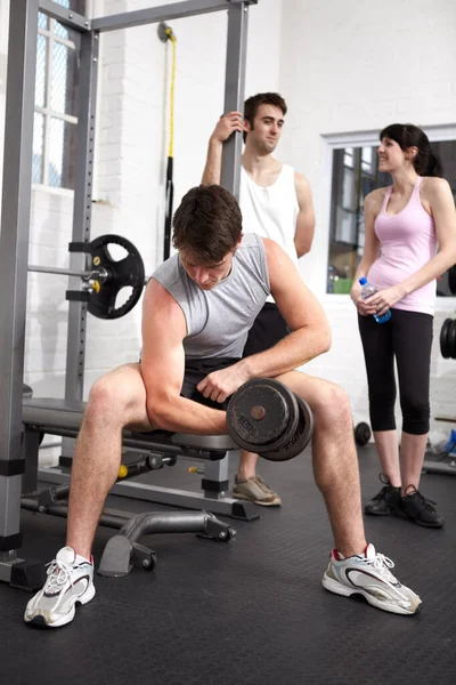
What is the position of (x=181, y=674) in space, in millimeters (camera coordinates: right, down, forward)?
(-87, 622, 1441)

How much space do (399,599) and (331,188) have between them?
3526 mm

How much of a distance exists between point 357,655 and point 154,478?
1.84 metres

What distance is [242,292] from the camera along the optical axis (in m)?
1.94

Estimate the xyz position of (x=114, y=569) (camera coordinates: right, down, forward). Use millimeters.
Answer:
(-297, 593, 2012)

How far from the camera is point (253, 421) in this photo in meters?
1.51

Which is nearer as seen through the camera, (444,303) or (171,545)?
(171,545)

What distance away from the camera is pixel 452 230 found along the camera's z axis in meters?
2.70

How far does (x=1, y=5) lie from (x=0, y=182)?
679 mm

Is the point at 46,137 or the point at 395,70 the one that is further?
the point at 395,70

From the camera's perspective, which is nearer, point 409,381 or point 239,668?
point 239,668

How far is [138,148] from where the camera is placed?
380 centimetres

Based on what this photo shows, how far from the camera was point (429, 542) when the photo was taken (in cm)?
245

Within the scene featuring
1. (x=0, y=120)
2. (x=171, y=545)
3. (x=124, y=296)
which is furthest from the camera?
(x=124, y=296)

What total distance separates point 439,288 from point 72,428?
115 inches

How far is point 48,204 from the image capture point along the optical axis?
332 cm

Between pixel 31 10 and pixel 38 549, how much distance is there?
4.75ft

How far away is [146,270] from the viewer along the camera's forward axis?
12.8 feet

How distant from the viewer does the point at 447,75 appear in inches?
173

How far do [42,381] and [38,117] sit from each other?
1189 mm

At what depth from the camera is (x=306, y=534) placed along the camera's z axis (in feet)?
8.15

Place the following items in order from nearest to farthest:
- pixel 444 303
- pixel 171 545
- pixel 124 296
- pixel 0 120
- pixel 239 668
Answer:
pixel 239 668
pixel 171 545
pixel 0 120
pixel 124 296
pixel 444 303

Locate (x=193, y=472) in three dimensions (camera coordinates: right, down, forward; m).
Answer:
(-0.15, 0.56, 3.31)
